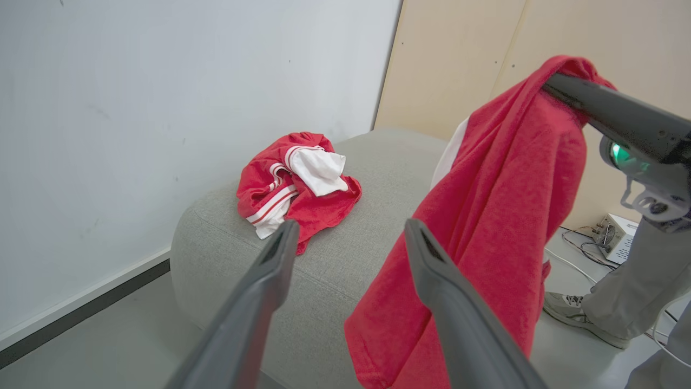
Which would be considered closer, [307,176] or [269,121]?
[307,176]

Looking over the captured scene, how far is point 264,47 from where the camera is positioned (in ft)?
2.426

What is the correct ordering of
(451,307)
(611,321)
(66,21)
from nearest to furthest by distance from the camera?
(451,307), (66,21), (611,321)

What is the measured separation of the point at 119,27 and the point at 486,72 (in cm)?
145.6

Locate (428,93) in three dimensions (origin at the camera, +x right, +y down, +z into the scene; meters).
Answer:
(0.466, -0.568, 1.500)

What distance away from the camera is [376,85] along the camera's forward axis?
1566mm

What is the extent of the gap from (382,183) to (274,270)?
48.9 cm

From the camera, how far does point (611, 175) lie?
121.3 cm

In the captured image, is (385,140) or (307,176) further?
(385,140)

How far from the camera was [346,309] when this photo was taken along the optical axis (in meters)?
0.334

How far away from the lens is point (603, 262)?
3.708ft

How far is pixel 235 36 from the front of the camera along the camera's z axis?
64.7cm

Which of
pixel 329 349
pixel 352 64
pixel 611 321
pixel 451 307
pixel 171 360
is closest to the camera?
pixel 451 307

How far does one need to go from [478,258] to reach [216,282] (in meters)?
0.389

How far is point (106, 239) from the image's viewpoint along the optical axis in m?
0.535

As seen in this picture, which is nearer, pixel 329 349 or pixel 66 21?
pixel 329 349

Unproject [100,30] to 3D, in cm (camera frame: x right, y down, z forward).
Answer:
(-40.3, -27.1, 41.9)

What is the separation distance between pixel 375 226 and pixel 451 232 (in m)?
0.268

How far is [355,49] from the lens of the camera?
1.196m

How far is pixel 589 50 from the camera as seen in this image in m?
1.119

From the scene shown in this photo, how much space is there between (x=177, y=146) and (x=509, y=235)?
0.688 meters

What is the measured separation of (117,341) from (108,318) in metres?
0.070

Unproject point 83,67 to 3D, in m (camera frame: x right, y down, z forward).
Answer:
(-0.429, -0.209, 0.415)
